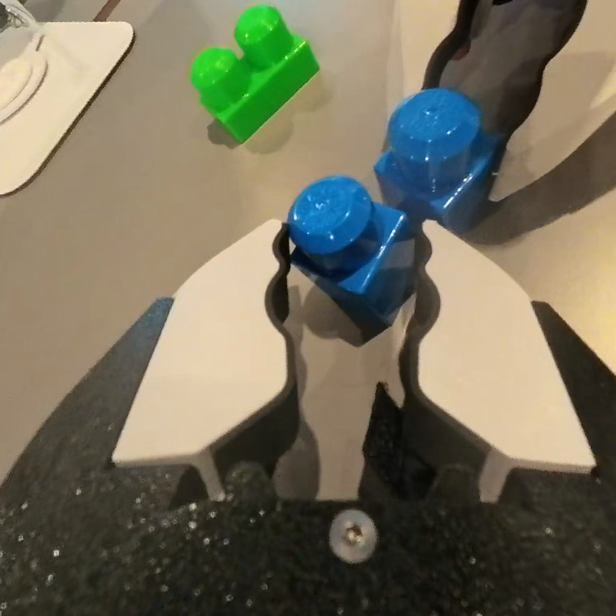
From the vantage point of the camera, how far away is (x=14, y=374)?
0.238m

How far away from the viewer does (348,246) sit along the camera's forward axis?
0.115m

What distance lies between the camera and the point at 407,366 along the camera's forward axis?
5.84 inches

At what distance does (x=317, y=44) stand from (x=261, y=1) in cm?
7.8

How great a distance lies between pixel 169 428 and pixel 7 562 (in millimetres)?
23

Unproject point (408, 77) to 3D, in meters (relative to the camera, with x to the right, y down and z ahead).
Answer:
(0.034, -0.077, 0.123)

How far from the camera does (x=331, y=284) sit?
0.135 m

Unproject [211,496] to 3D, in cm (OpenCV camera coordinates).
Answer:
(-1.5, 3.0, 7.3)

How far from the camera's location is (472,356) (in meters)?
0.078

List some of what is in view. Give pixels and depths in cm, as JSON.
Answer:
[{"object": "blue single-stud block", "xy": [354, 267], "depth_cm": 12.6}, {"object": "white base plate", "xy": [22, 104], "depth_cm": 33.9}, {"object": "green two-stud block", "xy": [255, 78], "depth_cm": 20.8}]

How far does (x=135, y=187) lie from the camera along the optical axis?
250 millimetres

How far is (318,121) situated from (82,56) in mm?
251

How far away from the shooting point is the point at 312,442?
0.158 m

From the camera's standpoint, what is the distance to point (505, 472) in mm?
63
